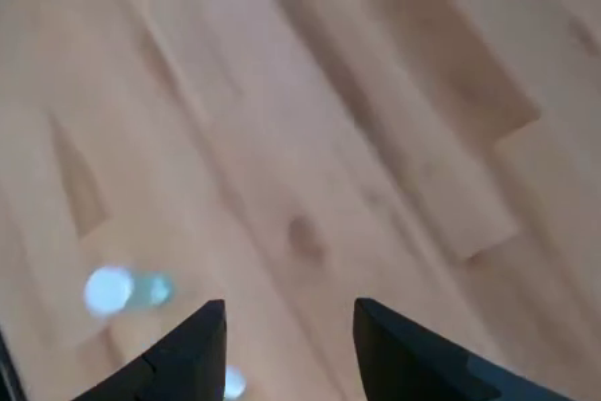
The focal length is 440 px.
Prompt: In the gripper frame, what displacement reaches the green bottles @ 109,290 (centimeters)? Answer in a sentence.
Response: Move the gripper 9.4 centimetres left, 5.8 centimetres down and 12.8 centimetres forward.

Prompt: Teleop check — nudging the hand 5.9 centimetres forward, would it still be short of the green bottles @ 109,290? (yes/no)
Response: yes

